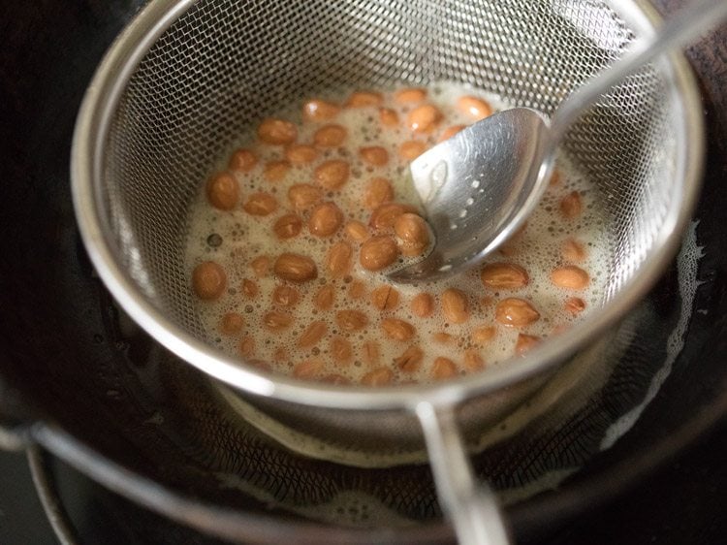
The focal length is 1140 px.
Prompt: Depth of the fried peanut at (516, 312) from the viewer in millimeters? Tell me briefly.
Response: Looks like 340 millimeters.

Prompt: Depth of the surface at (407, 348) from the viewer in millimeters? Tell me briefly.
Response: Looks like 341 millimeters.

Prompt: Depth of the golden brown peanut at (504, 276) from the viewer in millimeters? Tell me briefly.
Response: Looks like 347 millimeters.

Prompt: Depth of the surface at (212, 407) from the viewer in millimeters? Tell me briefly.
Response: Looks like 337 millimeters.

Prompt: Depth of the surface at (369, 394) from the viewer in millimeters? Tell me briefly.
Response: Looks like 278 millimeters.

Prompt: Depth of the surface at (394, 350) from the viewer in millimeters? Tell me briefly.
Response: Looks like 341 millimeters.

